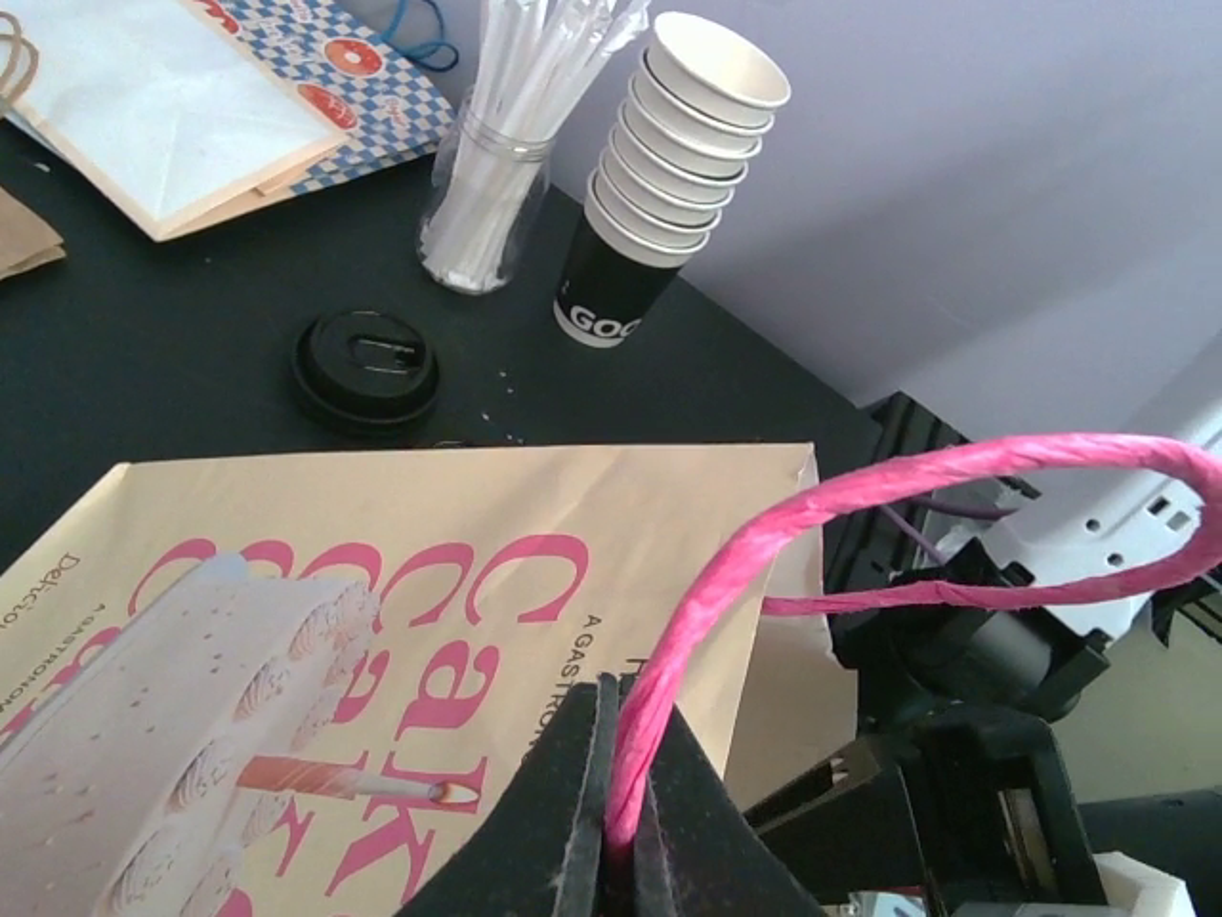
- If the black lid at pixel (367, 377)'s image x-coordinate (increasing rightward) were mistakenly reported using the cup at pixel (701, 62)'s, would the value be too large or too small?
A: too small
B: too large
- B
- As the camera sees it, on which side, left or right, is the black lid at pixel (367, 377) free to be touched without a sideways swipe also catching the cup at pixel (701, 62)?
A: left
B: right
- A
